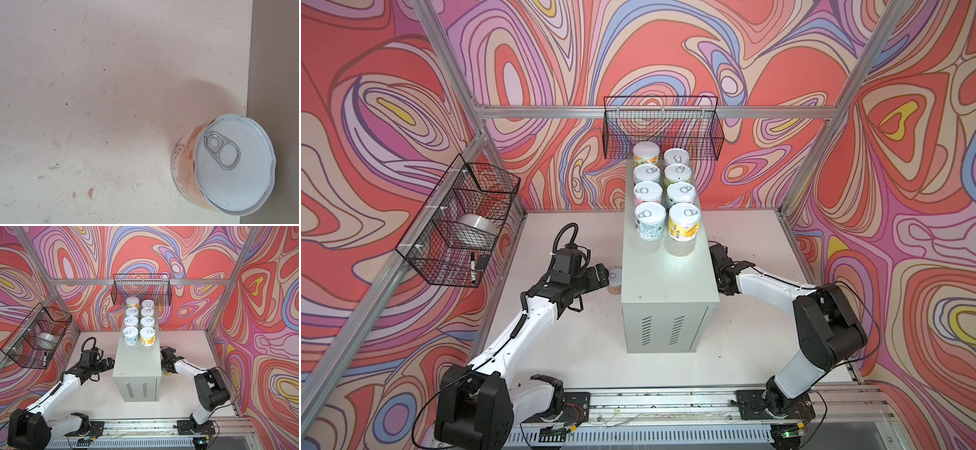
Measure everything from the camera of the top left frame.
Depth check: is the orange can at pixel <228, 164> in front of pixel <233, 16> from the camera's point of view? Yes.
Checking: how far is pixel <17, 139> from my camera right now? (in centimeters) Close to 21.7 centimeters.
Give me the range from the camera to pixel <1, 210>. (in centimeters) I'd say 20.4 centimeters.
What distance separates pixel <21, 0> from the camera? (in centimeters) Close to 24.0 centimeters.
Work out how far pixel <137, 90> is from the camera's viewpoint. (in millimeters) About 243 millimeters from the camera.
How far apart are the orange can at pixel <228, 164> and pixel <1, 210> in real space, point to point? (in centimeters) ~17.3 centimeters
